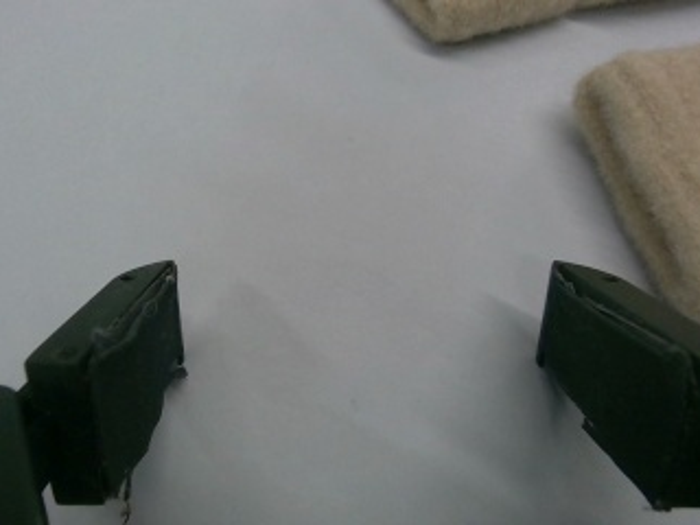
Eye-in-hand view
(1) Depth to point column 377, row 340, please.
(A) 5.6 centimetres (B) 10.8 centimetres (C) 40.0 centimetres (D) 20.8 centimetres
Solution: B
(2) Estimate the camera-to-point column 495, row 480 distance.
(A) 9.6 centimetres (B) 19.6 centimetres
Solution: A
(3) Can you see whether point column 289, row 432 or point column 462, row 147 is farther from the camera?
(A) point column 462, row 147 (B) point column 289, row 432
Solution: A
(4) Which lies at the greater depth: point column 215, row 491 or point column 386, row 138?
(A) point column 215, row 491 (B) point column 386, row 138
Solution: B
